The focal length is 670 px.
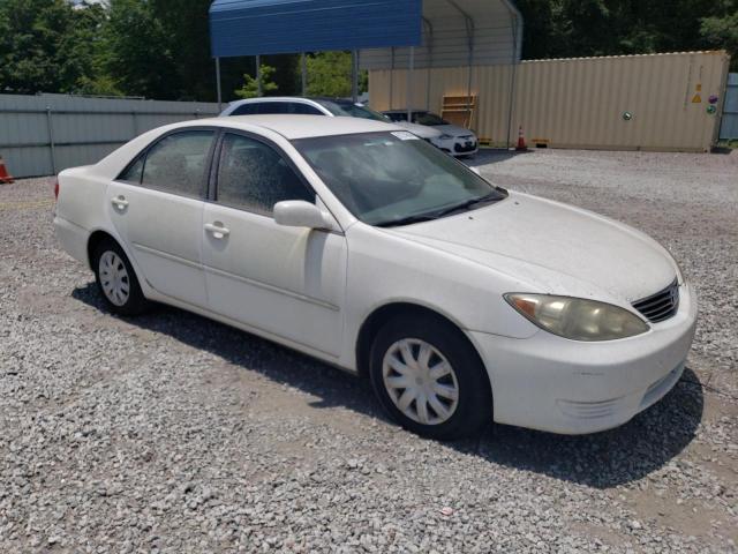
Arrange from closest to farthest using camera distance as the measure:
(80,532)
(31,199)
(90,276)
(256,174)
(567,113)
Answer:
(80,532) → (256,174) → (90,276) → (31,199) → (567,113)

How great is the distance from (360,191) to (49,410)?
2.14 m

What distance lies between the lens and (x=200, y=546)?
266cm

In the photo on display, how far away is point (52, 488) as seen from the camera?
3.04 meters

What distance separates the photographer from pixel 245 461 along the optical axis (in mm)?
3238

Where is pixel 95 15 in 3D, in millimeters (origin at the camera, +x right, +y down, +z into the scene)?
(-20565, -19612, 50344)

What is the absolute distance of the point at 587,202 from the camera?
10641mm

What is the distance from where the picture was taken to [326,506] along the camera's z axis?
288cm

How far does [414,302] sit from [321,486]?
3.13 ft

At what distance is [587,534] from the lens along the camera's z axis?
8.87 ft

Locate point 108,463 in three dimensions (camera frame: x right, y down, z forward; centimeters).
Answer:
(-125, 90, 323)

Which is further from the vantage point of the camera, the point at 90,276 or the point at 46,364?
the point at 90,276

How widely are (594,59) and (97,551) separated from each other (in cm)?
2101

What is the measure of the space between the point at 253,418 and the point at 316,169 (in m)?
1.45

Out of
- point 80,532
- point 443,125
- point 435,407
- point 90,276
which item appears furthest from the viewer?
point 443,125

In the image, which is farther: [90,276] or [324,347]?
[90,276]

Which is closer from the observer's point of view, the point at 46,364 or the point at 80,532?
the point at 80,532

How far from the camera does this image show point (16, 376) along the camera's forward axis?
165 inches

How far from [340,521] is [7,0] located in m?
49.7

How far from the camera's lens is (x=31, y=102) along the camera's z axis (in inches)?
575

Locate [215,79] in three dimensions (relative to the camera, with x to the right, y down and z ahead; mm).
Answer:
(-9220, -11845, 40156)

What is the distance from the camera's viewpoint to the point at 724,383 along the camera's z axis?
4.05 m

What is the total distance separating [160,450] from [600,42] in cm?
3465
